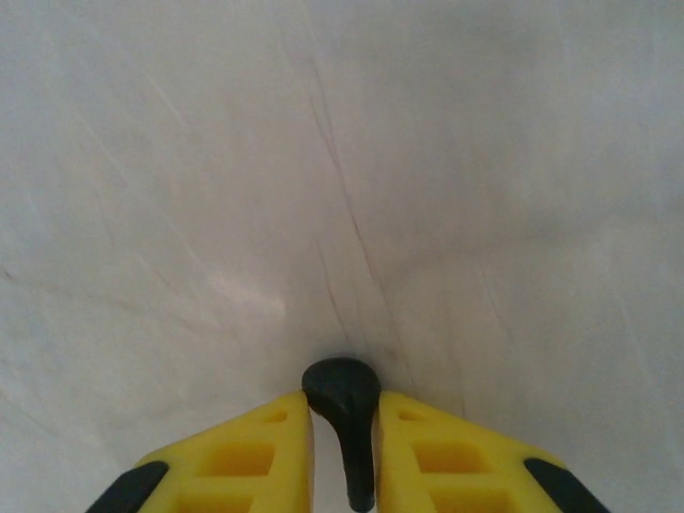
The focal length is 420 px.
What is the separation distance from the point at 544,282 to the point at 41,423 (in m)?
0.140

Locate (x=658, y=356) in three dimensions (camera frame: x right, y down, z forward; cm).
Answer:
(5.9, 1.8, 7.6)

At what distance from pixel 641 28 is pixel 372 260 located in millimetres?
54

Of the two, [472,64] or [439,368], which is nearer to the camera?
[472,64]

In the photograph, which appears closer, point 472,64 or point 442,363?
point 472,64

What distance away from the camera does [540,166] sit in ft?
0.228

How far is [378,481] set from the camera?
0.081 metres

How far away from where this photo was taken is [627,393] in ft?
0.263

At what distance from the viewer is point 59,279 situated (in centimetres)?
10.1

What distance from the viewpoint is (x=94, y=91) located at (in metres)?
0.081

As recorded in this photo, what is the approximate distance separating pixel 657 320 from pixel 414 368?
0.148 ft

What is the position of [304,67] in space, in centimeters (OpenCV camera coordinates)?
(-0.6, -3.3, 7.2)

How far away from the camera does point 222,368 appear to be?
100 millimetres

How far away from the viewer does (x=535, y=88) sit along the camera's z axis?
66 millimetres

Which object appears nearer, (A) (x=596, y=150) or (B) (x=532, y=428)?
(A) (x=596, y=150)

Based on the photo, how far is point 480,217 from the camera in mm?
74

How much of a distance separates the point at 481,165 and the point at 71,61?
0.261 feet

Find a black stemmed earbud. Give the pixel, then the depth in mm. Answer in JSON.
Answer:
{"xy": [342, 387], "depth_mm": 84}
